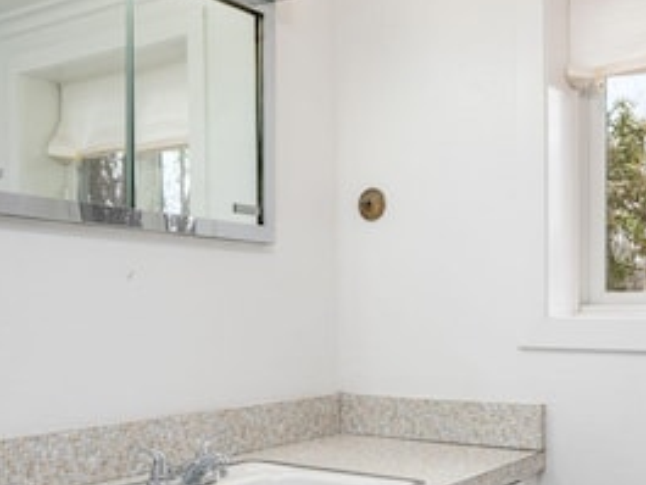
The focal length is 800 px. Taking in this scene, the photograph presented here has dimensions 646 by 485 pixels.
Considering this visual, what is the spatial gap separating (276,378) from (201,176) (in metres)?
0.51

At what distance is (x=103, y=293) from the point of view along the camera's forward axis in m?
1.61

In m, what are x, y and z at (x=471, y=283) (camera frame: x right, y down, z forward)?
(0.36, 0.10, 1.91)

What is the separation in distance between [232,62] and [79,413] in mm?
830

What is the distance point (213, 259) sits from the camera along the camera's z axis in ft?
6.00

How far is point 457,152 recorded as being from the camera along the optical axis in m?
1.96

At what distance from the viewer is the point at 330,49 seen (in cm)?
219

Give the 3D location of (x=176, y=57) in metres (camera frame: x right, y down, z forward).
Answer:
(-0.28, -0.37, 1.76)

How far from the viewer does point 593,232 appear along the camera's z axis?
192 centimetres

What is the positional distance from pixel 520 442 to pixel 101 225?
99 cm

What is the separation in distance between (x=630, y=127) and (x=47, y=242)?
131cm

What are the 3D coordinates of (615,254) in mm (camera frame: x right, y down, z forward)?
(723, 26, 1896)

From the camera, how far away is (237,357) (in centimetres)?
186

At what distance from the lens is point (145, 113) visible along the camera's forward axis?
1.67 metres

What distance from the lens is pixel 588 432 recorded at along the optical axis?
169 centimetres

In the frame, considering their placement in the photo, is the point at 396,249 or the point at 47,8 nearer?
the point at 47,8

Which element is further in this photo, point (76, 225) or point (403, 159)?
point (403, 159)

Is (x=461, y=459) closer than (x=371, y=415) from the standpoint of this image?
Yes

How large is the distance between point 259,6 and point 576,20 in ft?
2.47

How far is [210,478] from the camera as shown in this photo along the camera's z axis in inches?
60.5

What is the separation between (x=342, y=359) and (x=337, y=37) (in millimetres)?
850
